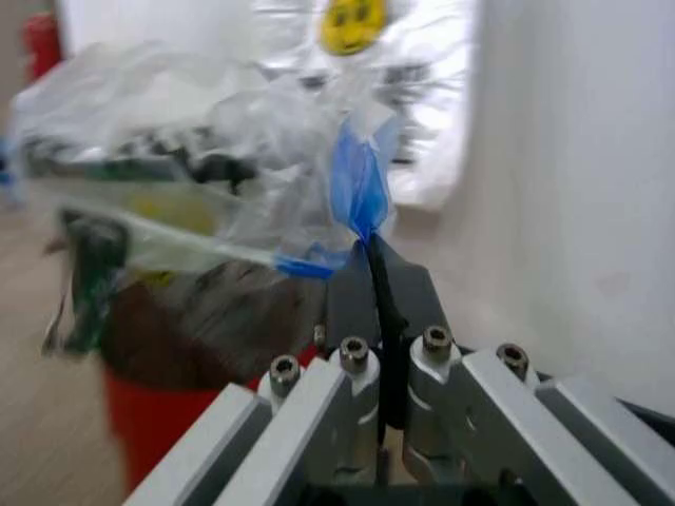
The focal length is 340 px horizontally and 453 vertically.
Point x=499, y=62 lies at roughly 393 mm from the camera.
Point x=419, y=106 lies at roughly 391 mm from the camera.
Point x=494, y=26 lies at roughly 389 mm from the camera.
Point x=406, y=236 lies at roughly 489 mm from the camera.
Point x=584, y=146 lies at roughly 368 mm from the camera.
